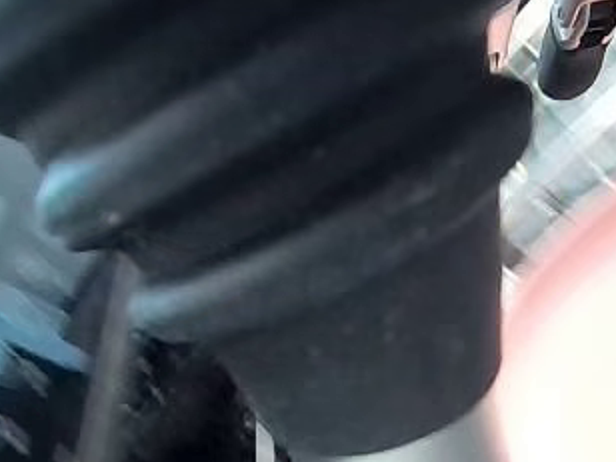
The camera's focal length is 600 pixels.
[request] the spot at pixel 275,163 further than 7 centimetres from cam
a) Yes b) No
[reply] b) No
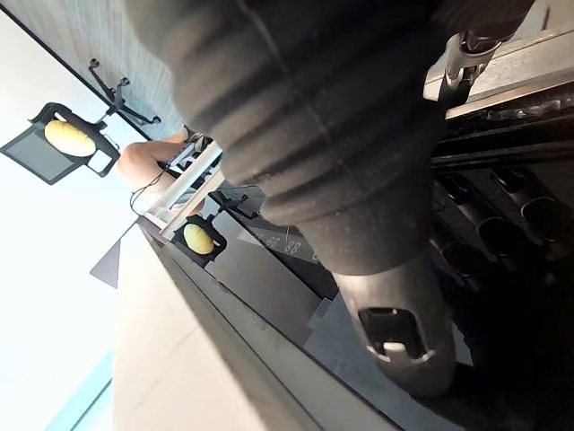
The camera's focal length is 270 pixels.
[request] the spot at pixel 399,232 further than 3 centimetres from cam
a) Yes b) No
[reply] a) Yes
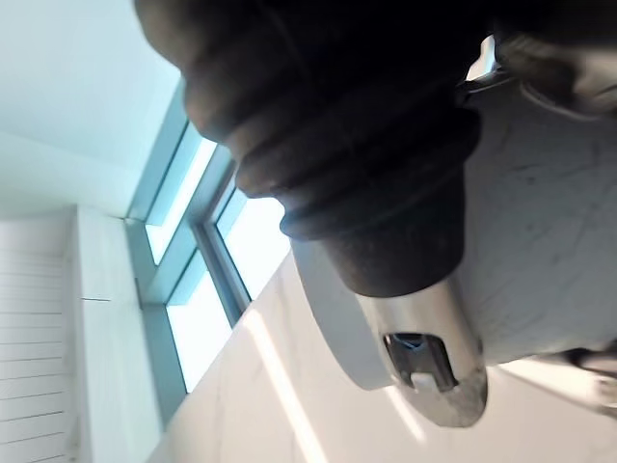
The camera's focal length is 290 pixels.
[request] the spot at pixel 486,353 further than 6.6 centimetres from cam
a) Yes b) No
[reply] a) Yes
